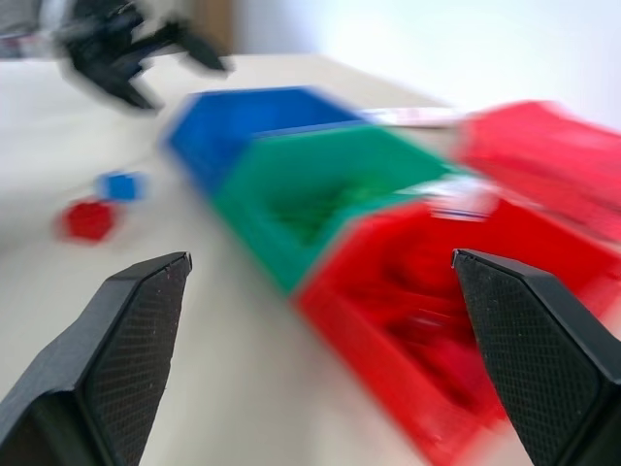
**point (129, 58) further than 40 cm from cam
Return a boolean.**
False

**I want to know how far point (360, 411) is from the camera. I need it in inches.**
8.3 in

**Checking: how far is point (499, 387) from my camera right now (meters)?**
0.080 m

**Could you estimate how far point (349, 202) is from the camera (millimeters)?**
308 mm

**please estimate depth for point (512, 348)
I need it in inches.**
2.9 in

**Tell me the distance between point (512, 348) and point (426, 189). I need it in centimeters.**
20.6 cm

